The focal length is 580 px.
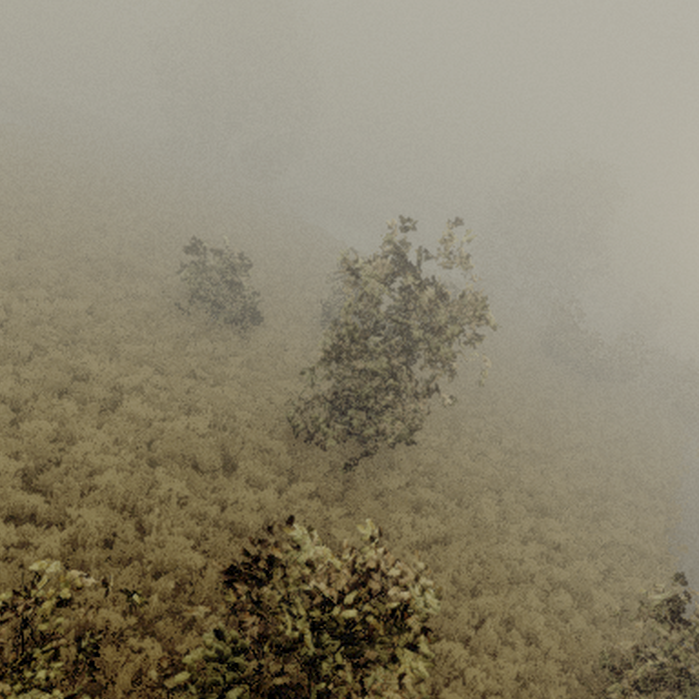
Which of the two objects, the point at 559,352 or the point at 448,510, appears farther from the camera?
the point at 559,352

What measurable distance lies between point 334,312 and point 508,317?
2841 cm

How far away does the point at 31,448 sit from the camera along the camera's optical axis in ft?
39.4

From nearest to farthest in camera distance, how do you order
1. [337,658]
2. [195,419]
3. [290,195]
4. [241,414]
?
[337,658]
[195,419]
[241,414]
[290,195]

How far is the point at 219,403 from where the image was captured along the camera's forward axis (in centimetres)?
1622

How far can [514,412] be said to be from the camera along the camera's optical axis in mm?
25228

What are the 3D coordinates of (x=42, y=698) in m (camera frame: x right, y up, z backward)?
(-2.30, -2.66, -4.54)

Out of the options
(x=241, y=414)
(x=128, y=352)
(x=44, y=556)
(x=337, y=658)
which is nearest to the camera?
(x=337, y=658)

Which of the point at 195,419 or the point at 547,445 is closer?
the point at 195,419

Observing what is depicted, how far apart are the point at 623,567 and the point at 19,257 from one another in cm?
2246

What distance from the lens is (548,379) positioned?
34366mm

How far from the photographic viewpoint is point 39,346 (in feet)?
54.2

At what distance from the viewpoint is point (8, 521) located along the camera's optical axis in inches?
415

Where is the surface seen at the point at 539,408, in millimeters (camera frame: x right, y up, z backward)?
(9071, -2832, -26516)

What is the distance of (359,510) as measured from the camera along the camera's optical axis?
1352cm

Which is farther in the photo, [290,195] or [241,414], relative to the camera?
[290,195]

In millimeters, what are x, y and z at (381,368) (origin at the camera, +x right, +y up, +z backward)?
(795, -477, -13428)

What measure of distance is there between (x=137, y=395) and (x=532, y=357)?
27.9m
